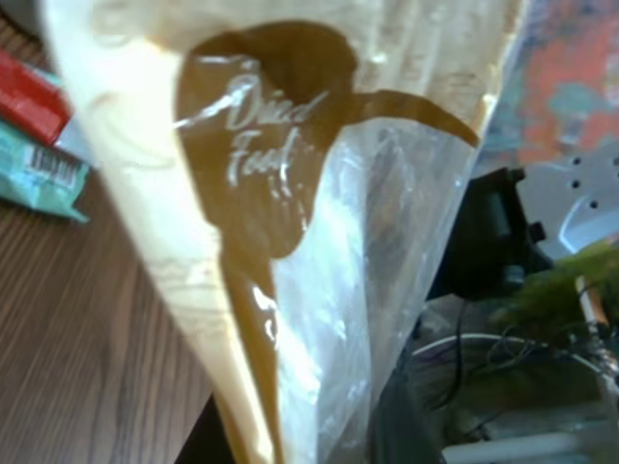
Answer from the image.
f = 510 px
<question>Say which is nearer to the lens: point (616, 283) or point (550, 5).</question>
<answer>Point (550, 5)</answer>
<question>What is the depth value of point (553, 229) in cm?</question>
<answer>About 35.6 cm</answer>
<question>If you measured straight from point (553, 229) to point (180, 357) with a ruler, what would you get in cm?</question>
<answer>About 26.1 cm</answer>
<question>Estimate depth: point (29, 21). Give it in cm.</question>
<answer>About 29.1 cm</answer>
